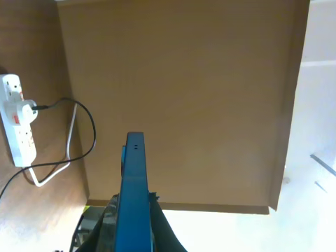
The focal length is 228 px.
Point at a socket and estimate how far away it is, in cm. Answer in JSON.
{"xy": [15, 119], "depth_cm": 45.8}
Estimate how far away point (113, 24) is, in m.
0.77
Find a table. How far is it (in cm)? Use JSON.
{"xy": [47, 60], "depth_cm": 68.9}
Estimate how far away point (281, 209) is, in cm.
255.9
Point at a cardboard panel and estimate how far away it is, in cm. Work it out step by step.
Pixel: (195, 83)
Edge pixels: (86, 107), (293, 107)
Span in pixels = 293 - 86 = 207 px
Real span ≈ 73.7 cm
Depth = focal length * real span / span in pixels = 228 * 73.7 / 207 = 81.2 cm
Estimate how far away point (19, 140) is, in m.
0.49
